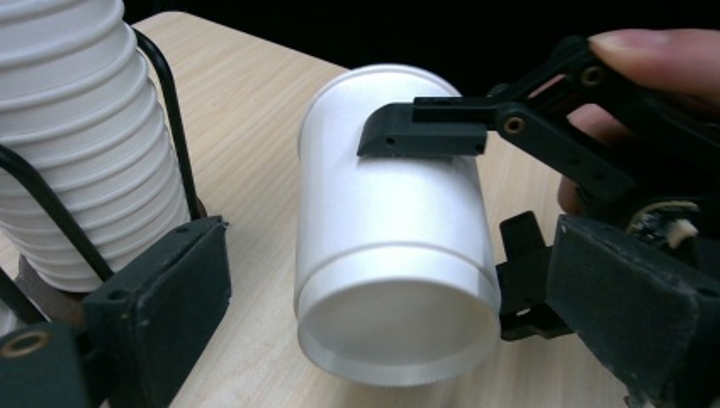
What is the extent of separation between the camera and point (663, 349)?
6.2 cm

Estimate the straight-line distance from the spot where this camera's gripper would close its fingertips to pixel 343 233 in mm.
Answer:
19

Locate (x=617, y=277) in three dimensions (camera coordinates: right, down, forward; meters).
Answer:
(0.050, 0.015, 0.071)

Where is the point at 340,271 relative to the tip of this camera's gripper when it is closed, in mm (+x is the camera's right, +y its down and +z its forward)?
(-16, 15, 3)

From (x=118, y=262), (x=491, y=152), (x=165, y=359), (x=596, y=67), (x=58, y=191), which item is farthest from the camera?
(x=491, y=152)

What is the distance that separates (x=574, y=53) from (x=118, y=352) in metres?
0.149

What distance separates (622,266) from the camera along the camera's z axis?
0.070m

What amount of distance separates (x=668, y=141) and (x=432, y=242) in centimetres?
8.6

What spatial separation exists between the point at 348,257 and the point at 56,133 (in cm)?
11.8

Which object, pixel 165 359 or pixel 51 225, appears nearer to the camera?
pixel 165 359

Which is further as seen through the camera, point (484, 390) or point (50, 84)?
point (484, 390)

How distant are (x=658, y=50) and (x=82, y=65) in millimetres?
196

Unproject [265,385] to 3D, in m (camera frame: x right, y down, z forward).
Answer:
(-0.050, 0.098, 0.198)

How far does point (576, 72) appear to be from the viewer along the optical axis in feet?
0.401

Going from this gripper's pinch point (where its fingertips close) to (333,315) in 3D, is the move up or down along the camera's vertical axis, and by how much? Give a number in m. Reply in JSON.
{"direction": "down", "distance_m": 0.030}

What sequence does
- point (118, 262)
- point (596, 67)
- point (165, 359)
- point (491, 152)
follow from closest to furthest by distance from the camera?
point (165, 359)
point (596, 67)
point (118, 262)
point (491, 152)

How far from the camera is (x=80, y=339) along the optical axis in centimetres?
5.9

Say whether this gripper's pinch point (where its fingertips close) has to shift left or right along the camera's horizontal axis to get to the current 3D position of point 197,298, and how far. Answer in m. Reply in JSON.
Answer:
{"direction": "left", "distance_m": 0.044}

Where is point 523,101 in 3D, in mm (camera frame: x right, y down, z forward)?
(59, -36, 129)

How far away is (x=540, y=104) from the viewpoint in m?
0.129

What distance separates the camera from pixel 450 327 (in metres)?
0.126

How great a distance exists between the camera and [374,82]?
0.165 metres

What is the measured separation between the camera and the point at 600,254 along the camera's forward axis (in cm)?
7.5

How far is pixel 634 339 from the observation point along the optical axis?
0.068 m

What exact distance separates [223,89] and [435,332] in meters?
0.340

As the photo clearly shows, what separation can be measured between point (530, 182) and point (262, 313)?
26.3cm

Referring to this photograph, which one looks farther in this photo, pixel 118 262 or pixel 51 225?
pixel 118 262
